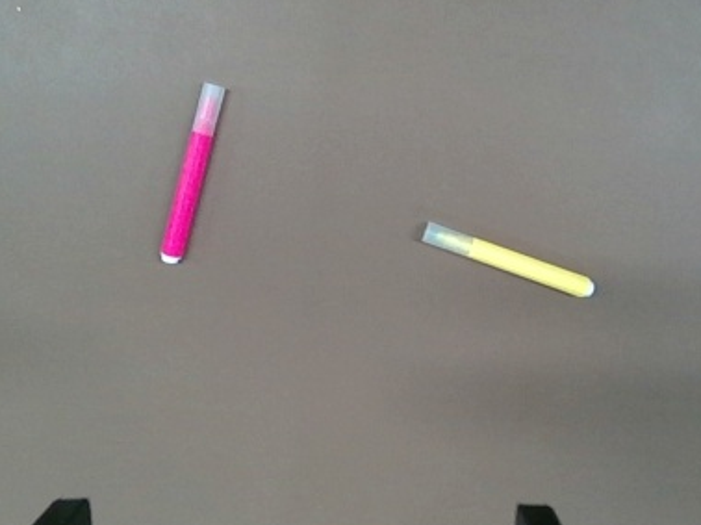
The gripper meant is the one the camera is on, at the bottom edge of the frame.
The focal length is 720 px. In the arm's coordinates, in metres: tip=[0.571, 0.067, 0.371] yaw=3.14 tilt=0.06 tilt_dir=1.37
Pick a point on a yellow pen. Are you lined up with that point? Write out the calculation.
Yellow pen: at (509, 260)
Spot straight below the gripper: (345, 252)
Error right in the image ≈ 0.120 m
Error up in the image ≈ -0.006 m
Image right, in the arm's axes = (cos(yaw), sin(yaw)) = (cos(3.14), sin(3.14)) = (-1.000, 0.002)
Image up, in the arm's axes = (-sin(yaw), cos(yaw)) = (-0.002, -1.000)
Move = error right × image right + error up × image up = 0.120 × (-1.000, 0.002) + (-0.006) × (-0.002, -1.000) = (-0.120, 0.006) m
New position = tip + move = (0.571, 0.067) + (-0.120, 0.006) = (0.451, 0.073) m
Length of the move = √((-0.120)² + 0.006²) = 0.120 m
Lined up (within 0.02 m)? 0.120 ≥ 0.02, so no
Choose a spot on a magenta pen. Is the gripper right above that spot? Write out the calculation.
Magenta pen: at (190, 173)
Spot straight below the gripper: (345, 252)
Error right in the image ≈ -0.110 m
Error up in the image ≈ 0.061 m
Image right, in the arm's axes = (cos(yaw), sin(yaw)) = (cos(3.14), sin(3.14)) = (-1.000, 0.002)
Image up, in the arm's axes = (-sin(yaw), cos(yaw)) = (-0.002, -1.000)
Move = error right × image right + error up × image up = -0.110 × (-1.000, 0.002) + 0.061 × (-0.002, -1.000) = (0.110, -0.061) m
New position = tip + move = (0.571, 0.067) + (0.110, -0.061) = (0.681, 0.006) m
Length of the move = √(0.110² + (-0.061)²) = 0.126 m
Lined up (within 0.02 m)? 0.126 ≥ 0.02, so no
